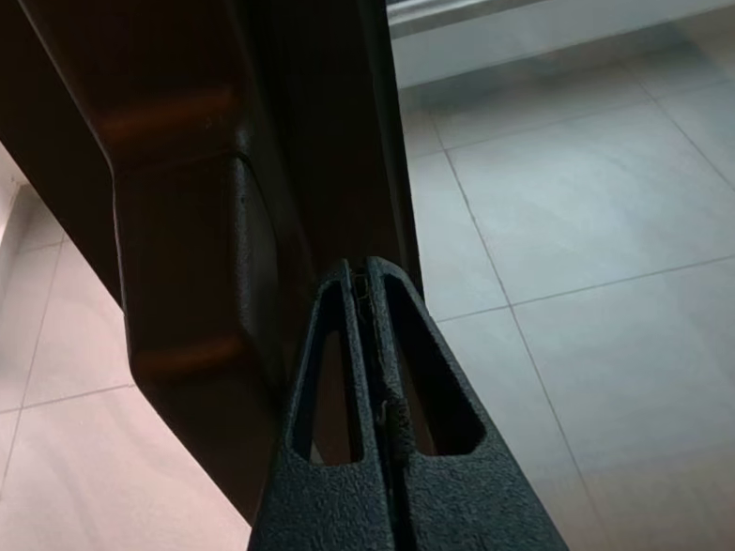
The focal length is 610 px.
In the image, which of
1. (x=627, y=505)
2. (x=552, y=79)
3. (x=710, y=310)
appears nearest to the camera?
(x=627, y=505)

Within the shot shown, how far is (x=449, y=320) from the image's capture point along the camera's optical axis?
1.387 meters

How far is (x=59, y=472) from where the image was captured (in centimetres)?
126.5

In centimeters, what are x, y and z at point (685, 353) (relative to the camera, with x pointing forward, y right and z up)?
(127.2, 63.7, -15.9)

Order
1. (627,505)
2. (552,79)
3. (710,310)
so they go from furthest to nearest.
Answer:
(552,79) → (710,310) → (627,505)

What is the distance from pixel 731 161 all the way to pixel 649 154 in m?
0.187

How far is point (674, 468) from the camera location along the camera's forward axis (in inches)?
44.33

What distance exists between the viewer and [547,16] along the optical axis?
1771 millimetres

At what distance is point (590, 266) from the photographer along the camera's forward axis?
143.8cm

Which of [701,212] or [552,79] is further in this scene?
[552,79]

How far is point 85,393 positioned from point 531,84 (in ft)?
5.080

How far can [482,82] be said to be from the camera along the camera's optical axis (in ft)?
6.210

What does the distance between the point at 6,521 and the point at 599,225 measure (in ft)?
4.959

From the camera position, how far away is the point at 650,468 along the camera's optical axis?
1.130 m

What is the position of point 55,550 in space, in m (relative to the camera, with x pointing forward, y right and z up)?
(1.150, -0.640, -0.564)

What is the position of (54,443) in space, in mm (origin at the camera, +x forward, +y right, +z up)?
(1317, -729, -391)

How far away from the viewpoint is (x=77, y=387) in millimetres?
1415

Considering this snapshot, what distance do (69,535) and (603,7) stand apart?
1.912m

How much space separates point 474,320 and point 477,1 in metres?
0.918

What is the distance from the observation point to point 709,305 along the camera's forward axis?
1.338 meters

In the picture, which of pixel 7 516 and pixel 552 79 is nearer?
pixel 7 516

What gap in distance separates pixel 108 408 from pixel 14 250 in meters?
0.742

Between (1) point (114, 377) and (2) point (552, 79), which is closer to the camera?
(1) point (114, 377)
